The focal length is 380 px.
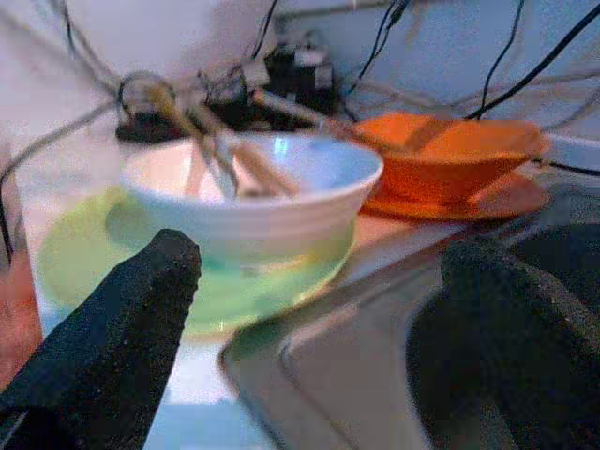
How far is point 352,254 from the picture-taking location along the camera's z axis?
27.0 cm

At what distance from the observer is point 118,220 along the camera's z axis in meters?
0.30

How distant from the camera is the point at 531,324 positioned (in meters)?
0.07

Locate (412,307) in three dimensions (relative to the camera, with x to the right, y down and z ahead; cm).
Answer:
(6.5, 4.9, 21.5)

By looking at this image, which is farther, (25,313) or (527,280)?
(25,313)

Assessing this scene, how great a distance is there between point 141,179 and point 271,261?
0.318ft

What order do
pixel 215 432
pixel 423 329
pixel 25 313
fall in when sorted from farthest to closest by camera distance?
pixel 25 313 → pixel 423 329 → pixel 215 432

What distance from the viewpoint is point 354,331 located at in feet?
0.64

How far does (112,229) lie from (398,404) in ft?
0.79

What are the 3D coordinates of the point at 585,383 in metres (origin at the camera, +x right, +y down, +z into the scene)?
(0.046, 0.026, 0.060)

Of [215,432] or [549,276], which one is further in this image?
[215,432]

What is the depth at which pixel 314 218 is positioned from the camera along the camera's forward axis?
18.8 centimetres

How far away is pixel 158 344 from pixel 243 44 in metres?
0.81

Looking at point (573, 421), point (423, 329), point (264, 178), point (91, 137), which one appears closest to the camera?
point (573, 421)

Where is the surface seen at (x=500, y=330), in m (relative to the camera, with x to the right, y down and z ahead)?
(0.042, 0.023, 0.078)

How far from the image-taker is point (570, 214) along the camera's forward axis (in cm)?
33.8

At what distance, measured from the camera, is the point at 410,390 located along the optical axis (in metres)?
0.16

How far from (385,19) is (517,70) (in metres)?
0.23

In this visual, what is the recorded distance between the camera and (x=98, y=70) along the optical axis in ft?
2.11

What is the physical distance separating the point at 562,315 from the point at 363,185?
0.14m

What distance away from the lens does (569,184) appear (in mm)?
395

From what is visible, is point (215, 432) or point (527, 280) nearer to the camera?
point (527, 280)

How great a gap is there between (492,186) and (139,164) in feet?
1.04
